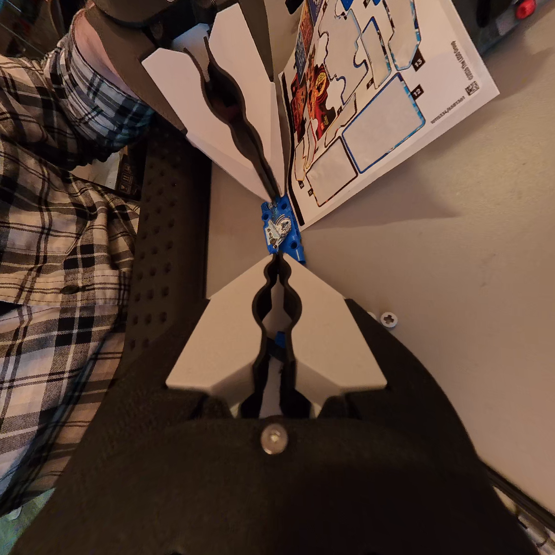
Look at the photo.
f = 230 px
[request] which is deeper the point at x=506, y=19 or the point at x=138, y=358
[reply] point at x=506, y=19
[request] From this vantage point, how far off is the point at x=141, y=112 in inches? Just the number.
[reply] 10.8
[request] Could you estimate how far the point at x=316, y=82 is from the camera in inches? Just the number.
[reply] 5.7
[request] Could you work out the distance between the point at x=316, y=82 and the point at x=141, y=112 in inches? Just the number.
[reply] 9.3
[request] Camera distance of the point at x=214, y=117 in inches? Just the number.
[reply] 5.6
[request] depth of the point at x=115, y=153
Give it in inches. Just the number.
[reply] 65.6
